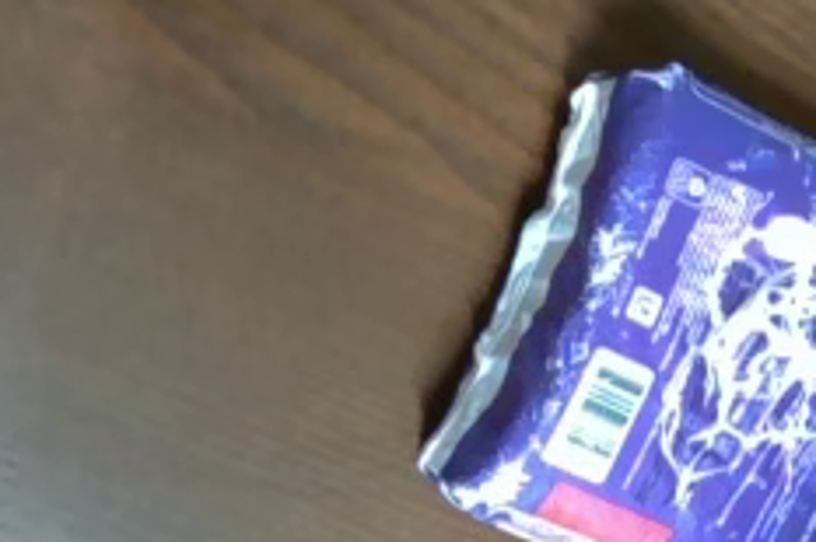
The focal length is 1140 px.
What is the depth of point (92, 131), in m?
0.311
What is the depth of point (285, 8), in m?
0.319
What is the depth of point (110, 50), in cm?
30.9
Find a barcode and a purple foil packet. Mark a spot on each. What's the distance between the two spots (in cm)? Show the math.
Barcode: at (614, 386), depth ~ 29.6 cm
Purple foil packet: at (737, 309), depth ~ 30.0 cm
Offset across the image ~ 3.9 cm
Depth offset = 30.0 - 29.6 = 0.4 cm
Distance = sqrt(offset across the image**2 + depth offset**2) = sqrt(3.9**2 + 0.4**2) = 3.9 cm
